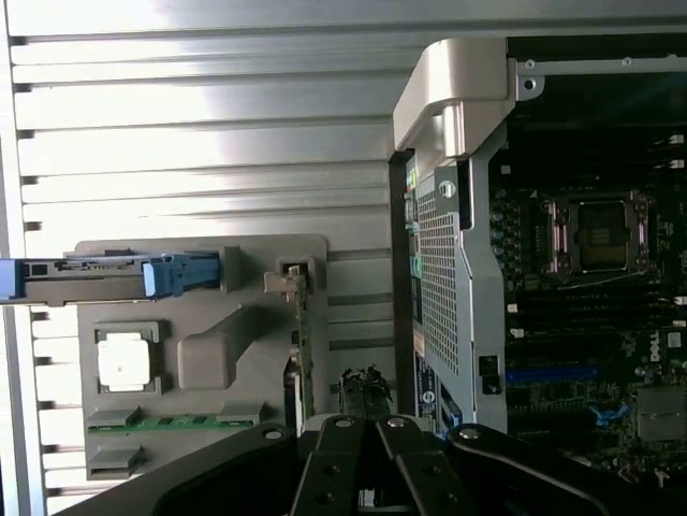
Between the spot at pixel <402, 458> and the spot at pixel <334, 309>, how much farther out is the latter, in inches?
11.4
I'm trying to tell which is farther from the camera, the spot at pixel <67, 102> or the gpu at <303, 344>.
spot at pixel <67, 102>
Distance from camera: which is greater, the spot at pixel <350, 211> or the spot at pixel <442, 90>?
spot at pixel <350, 211>
